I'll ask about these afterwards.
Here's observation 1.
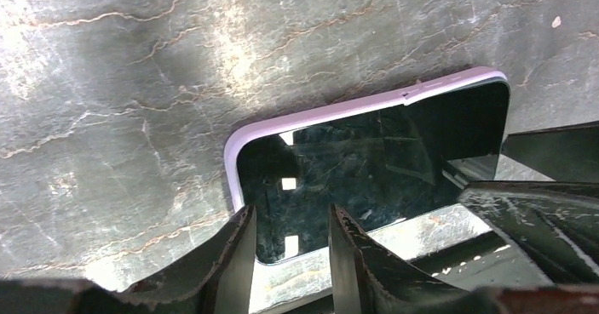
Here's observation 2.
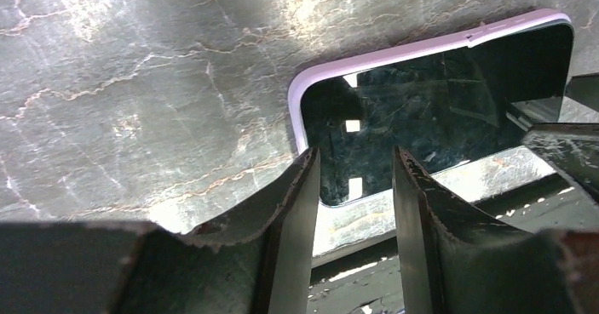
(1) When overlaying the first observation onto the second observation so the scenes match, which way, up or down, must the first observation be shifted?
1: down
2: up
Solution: 2
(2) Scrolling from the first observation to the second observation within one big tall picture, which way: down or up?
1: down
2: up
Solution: 1
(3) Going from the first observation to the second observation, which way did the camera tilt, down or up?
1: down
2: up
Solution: 1
